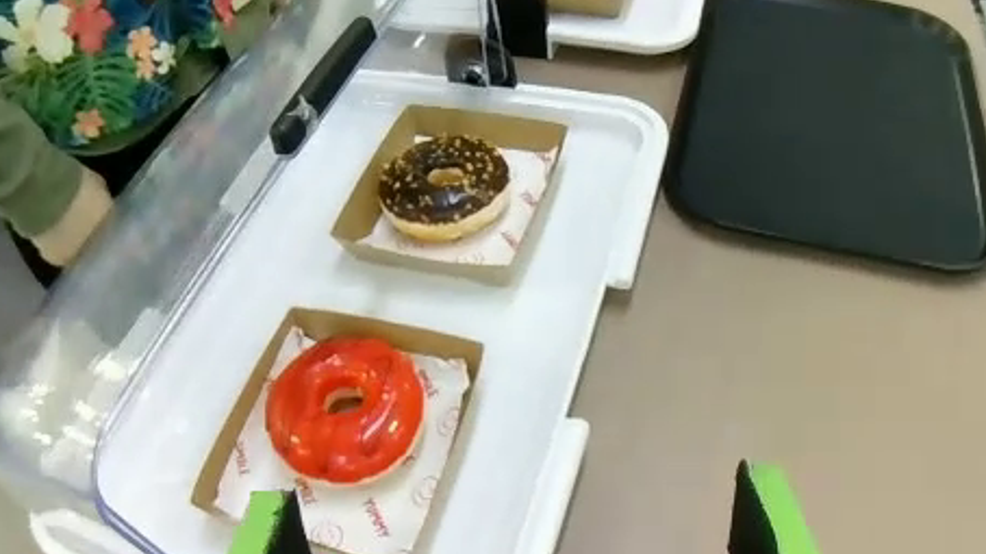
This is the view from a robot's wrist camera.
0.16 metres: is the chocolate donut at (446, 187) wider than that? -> nope
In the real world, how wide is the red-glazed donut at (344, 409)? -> Probably around 0.090 metres.
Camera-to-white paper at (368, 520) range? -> It's roughly 0.417 metres from the lens.
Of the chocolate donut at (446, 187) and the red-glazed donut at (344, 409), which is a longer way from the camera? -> The chocolate donut is deeper.
